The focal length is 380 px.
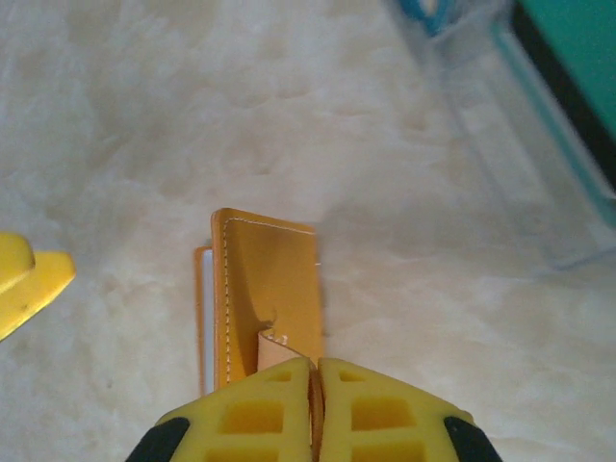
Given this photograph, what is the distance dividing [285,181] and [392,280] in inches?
3.10

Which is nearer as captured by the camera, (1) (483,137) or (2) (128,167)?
(1) (483,137)

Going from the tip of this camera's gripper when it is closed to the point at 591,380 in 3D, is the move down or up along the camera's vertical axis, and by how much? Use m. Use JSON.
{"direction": "down", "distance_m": 0.020}

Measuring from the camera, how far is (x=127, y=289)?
257mm

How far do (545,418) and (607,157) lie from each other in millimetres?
102

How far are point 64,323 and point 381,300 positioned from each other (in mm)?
245

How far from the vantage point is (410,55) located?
7.20 inches

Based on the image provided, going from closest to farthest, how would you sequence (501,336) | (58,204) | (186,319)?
(501,336), (186,319), (58,204)

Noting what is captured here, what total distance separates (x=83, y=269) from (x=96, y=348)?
0.196 feet

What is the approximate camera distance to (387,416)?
2.81 inches

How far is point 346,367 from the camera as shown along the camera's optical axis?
0.08 metres

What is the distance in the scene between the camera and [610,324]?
0.14 metres

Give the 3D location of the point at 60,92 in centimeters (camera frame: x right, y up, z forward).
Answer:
(-20.6, 11.8, 31.0)

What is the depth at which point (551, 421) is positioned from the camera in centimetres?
14.7

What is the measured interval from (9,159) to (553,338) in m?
0.43

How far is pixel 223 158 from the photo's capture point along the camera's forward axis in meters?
0.23

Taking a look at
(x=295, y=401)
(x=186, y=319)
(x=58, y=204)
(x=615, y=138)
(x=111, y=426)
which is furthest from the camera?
(x=58, y=204)

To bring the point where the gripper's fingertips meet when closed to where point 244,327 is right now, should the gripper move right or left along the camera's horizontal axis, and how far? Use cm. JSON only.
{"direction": "left", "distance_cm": 2.1}

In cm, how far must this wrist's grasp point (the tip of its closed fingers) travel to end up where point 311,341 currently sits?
6.9

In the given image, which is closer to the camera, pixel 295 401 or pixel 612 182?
pixel 295 401

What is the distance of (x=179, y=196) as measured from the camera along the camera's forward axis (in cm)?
24.2

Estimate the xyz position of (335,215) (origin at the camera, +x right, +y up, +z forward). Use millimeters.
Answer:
(14, 10, 194)

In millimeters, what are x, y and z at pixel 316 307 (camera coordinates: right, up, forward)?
(4, -32, 169)

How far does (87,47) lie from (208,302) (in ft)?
0.78

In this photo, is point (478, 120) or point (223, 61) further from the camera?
point (223, 61)

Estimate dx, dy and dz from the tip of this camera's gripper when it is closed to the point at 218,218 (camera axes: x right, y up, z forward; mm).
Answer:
(-29, 40, 28)

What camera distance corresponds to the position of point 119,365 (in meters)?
0.25
